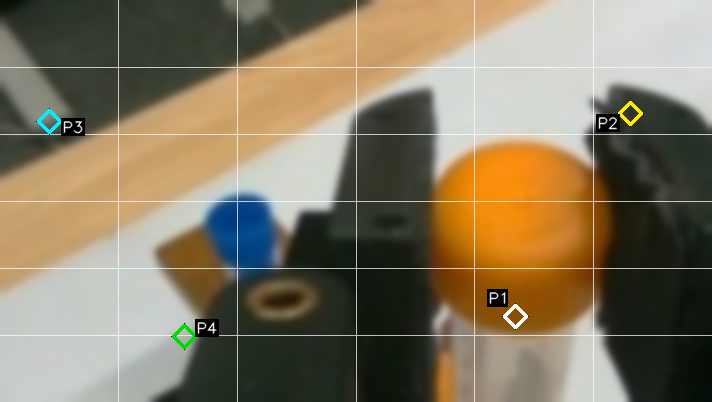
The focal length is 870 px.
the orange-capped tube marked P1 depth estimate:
9 cm
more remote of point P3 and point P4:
point P3
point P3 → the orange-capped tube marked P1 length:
145 cm
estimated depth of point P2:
10 cm
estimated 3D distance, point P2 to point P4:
28 cm
